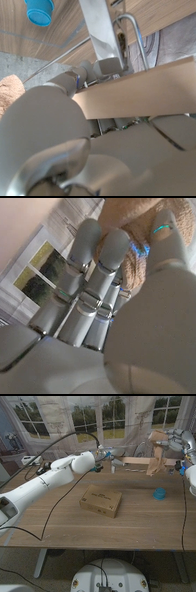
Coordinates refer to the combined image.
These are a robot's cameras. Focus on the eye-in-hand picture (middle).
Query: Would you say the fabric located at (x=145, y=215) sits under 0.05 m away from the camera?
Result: no
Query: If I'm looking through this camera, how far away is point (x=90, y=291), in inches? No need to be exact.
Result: Close to 4 in.
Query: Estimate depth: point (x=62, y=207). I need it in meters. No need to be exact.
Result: I'd estimate 0.47 m.
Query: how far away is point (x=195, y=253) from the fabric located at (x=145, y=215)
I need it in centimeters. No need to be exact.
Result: About 48 cm.
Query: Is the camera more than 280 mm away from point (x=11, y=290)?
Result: yes
